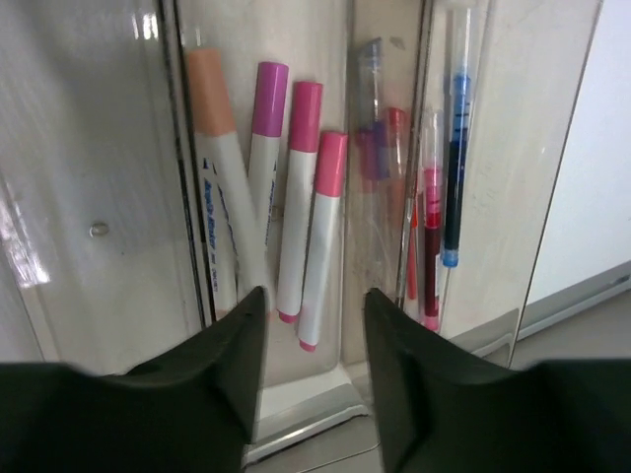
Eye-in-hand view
Please tell me the depth of the spot at column 134, row 20 as seen from the camera. Use centimetres. Return JSON.
Answer:
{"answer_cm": 14.7}
Next: the spot at column 150, row 372 or the spot at column 498, row 178, which is closer to the camera? Return JSON.
Answer:
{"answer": "spot at column 150, row 372"}
Estimate the distance from the camera to the spot at column 205, row 79. Use centimetres. Return JSON.
Answer:
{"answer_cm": 14.6}
The spot at column 247, row 219 — depth (centimetres)? Return JSON.
Answer:
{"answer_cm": 17.2}
does the spot at column 49, row 217 sit further than 27 cm away from the lens
Return JSON.
Answer:
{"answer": false}
Let me know the depth of the spot at column 147, row 76. Use centimetres. Return JSON.
Answer:
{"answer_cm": 15.5}
Distance between the spot at column 147, row 76 and the spot at column 247, row 219 please
Use centimetres. Return JSON.
Answer:
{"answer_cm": 7.0}
What distance separates the spot at column 49, row 217 from the spot at column 205, row 79 (centimetres)? Return JSON.
Answer:
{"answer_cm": 8.9}
